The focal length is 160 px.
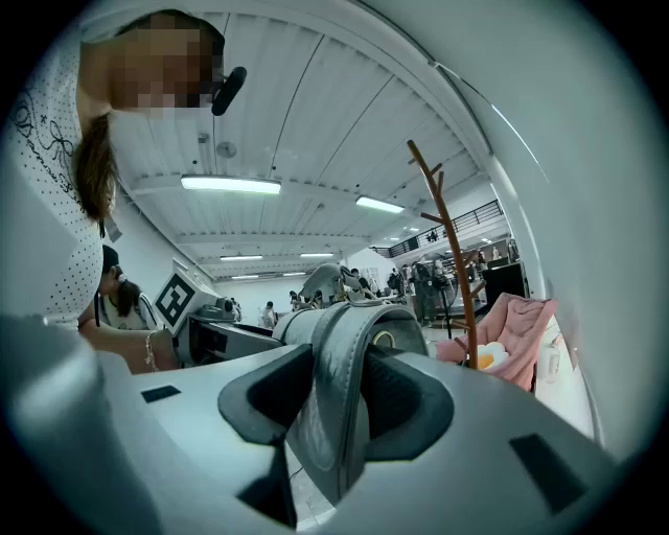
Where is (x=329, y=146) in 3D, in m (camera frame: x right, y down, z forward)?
(-0.080, -1.455, 1.650)

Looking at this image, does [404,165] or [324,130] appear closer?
[324,130]

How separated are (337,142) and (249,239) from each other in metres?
2.810

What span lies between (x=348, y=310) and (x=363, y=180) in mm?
2601

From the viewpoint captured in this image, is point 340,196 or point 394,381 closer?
point 394,381

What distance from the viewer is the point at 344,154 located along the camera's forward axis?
1.780 meters

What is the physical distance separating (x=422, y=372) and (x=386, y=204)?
2.841 m

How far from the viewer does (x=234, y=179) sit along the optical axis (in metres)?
1.595

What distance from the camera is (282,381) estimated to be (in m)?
0.067

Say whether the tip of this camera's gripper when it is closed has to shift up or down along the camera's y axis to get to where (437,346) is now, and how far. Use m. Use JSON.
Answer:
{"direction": "down", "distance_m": 0.538}

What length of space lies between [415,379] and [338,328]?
55 mm

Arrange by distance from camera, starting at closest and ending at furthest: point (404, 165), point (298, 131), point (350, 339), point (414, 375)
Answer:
point (414, 375) → point (350, 339) → point (298, 131) → point (404, 165)

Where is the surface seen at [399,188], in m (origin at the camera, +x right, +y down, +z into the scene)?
(1.086, -1.349, 2.458)

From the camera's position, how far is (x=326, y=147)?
1.666 meters

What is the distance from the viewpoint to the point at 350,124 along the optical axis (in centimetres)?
137.7

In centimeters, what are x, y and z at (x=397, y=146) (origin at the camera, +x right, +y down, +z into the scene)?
(77.8, -153.0, 166.1)

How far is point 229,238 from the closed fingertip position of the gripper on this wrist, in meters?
3.981

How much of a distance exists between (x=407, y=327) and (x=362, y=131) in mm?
2093

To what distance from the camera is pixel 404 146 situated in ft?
5.430

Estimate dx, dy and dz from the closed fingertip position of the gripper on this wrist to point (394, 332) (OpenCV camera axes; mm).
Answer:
(49, -5, 1)

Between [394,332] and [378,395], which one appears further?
[394,332]

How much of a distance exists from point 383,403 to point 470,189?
331.2 cm

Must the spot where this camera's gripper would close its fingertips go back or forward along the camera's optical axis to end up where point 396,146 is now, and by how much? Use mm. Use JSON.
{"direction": "forward", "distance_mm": 1553}

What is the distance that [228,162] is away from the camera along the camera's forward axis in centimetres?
155.8

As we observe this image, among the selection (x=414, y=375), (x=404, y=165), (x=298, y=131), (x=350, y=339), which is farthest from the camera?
(x=404, y=165)

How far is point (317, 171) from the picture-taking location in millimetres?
2032

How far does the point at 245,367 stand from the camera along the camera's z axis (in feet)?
0.197
